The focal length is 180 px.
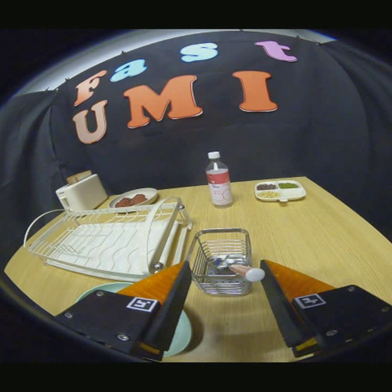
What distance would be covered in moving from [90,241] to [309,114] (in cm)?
87.1

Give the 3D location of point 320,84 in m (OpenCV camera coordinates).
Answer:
(0.441, -0.501, 0.413)

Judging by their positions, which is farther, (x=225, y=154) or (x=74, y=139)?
(x=74, y=139)

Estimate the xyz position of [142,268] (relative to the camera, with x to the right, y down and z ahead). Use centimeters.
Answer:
(-6.7, 9.9, 19.3)

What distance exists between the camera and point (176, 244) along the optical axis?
37.4 cm

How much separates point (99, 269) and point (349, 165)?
91.6 centimetres

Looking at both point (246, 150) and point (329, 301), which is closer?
point (329, 301)

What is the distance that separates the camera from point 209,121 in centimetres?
60.0

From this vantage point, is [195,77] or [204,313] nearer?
[204,313]

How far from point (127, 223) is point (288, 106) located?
0.704 m

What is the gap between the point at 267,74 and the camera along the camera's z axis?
0.458 m

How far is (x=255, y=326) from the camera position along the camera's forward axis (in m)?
0.168

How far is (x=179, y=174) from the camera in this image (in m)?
0.720

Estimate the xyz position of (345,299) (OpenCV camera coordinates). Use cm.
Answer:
(7.3, 6.0, 4.9)

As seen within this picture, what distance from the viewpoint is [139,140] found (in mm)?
685

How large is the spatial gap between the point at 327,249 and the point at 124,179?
81.5 cm

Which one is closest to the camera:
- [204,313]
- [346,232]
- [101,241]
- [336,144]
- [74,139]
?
[204,313]

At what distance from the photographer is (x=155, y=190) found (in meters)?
0.668

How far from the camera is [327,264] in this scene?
230mm

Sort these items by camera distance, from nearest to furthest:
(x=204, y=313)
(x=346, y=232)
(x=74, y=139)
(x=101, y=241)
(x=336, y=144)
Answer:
(x=204, y=313) < (x=346, y=232) < (x=101, y=241) < (x=336, y=144) < (x=74, y=139)

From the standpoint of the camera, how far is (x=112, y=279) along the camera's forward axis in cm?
27.6

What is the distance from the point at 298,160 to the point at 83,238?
806 millimetres

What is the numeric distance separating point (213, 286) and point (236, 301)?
2.16 inches
